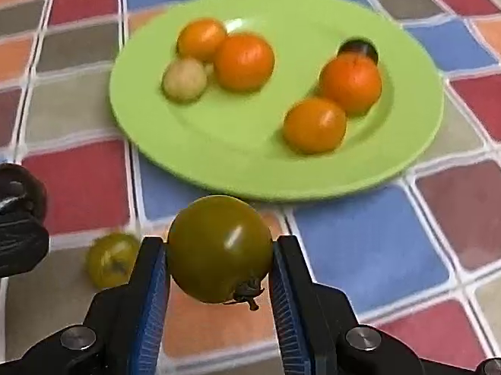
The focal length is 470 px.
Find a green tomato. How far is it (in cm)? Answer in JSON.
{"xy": [218, 246], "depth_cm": 11.1}
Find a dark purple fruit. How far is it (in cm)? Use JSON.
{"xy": [11, 188], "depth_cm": 12.7}
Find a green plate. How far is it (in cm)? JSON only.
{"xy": [222, 143], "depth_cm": 27.3}
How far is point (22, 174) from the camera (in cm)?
13.4
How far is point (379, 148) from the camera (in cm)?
25.3
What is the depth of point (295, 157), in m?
0.264
